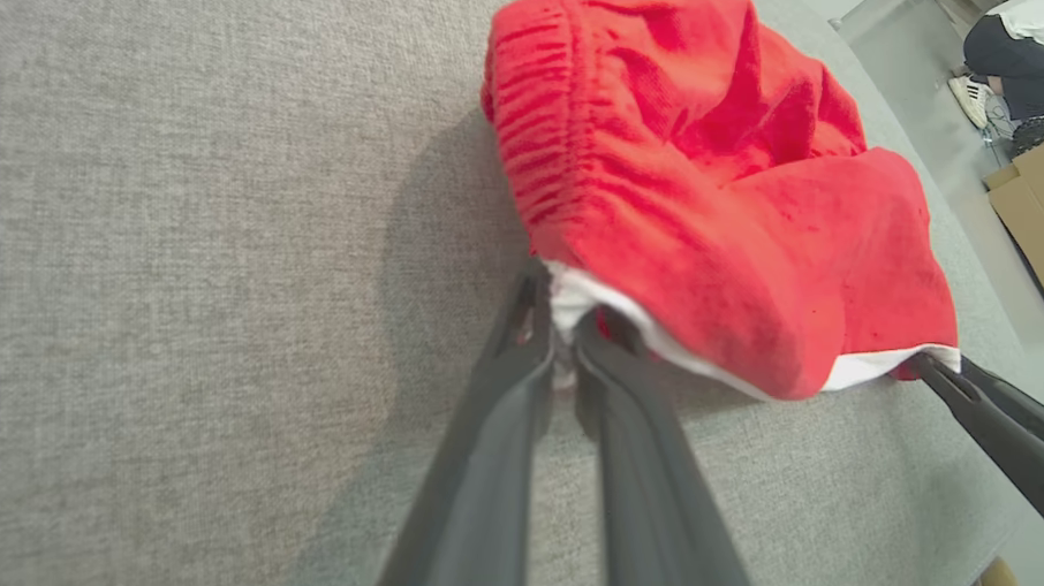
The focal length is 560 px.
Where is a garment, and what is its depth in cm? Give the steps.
Location: (995, 55)
Opposite edges: (1009, 114), (1041, 45)
Size in pixels = sqrt((1041 - 1009)^2 + (114 - 45)^2) = 76 px
Physical size ≈ 34.7 cm
Depth = focal length * physical size / size in pixels = 560 * 34.7 / 76 = 255.7 cm
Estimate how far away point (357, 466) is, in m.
0.126
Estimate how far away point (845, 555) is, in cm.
22.0
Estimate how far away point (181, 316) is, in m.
0.117
